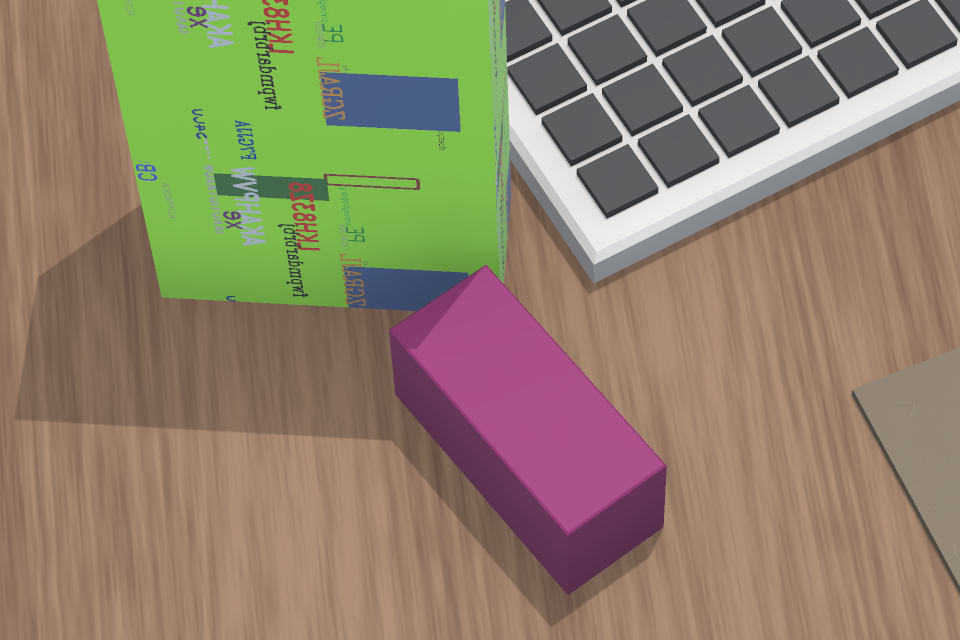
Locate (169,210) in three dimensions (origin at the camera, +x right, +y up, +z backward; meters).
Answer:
(-0.080, 0.028, -0.846)

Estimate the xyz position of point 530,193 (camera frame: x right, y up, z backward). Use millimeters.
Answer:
(14, 35, -901)

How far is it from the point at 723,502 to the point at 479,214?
9.9cm

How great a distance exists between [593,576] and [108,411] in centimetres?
13.7

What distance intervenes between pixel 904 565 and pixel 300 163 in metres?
0.185

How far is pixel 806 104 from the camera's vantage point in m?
0.892

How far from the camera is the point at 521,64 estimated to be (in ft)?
2.956

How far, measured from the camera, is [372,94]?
79.2 centimetres

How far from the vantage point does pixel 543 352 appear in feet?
2.739

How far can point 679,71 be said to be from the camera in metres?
0.899

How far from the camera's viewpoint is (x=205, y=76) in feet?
2.594

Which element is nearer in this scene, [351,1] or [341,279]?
[351,1]

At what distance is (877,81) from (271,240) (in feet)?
0.568

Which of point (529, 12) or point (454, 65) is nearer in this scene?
point (454, 65)

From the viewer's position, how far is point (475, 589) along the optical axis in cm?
84.2

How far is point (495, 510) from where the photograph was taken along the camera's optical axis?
0.852 meters
